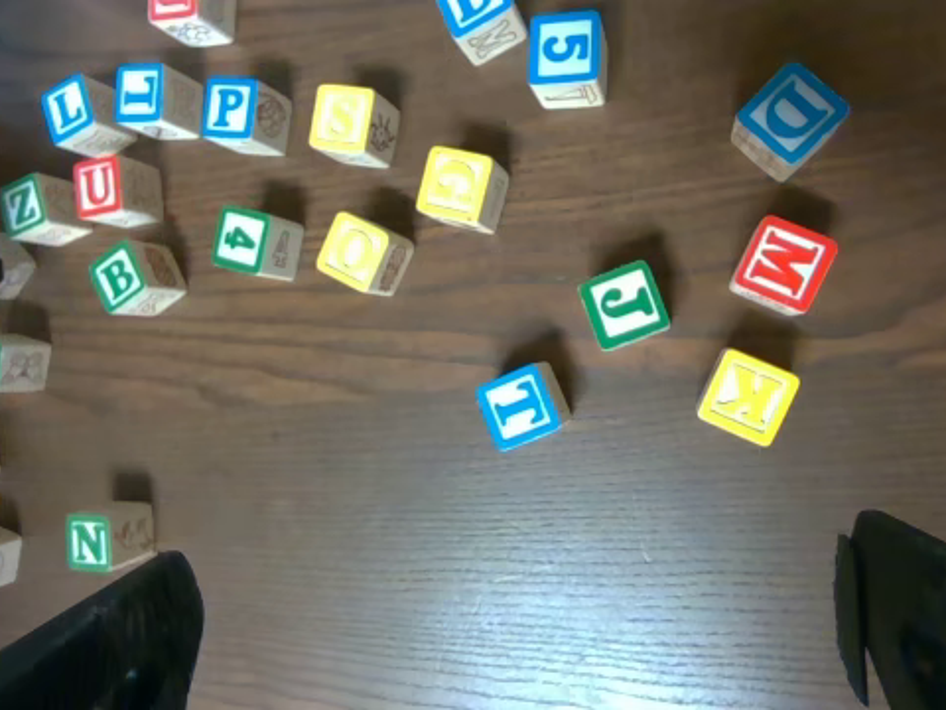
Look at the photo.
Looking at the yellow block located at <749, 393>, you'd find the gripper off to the left in this shot.
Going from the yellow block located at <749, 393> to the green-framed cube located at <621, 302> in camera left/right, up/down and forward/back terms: 4.8 centimeters to the left, 3.7 centimeters up and 1.3 centimeters forward.
